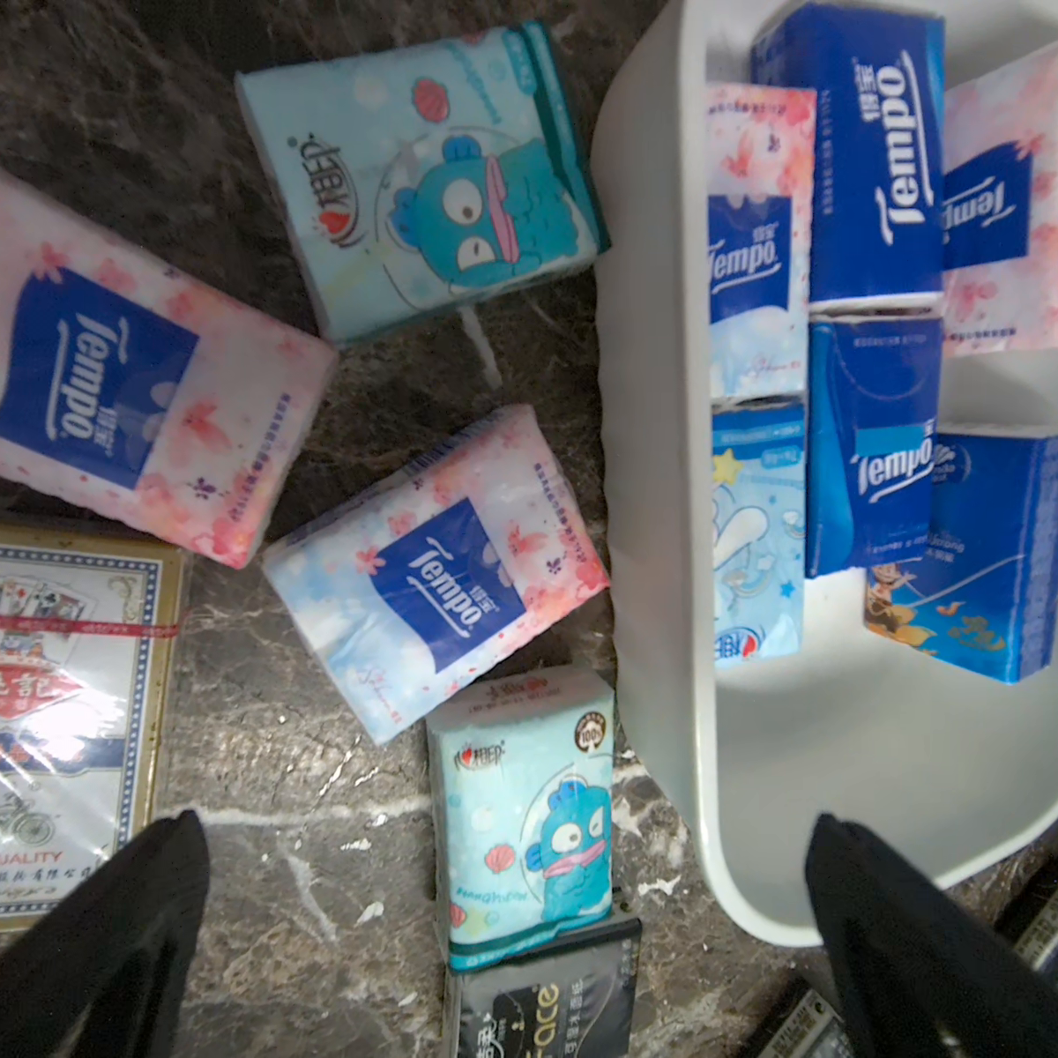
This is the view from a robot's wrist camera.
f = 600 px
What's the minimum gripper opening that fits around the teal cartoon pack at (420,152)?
Around 6.9 centimetres
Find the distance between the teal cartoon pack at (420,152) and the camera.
Around 13.0 centimetres
